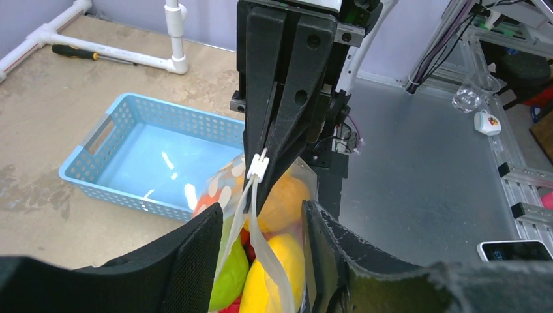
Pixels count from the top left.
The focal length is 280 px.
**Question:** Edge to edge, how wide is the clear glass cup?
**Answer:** roughly 83mm

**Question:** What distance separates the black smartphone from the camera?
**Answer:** roughly 563mm

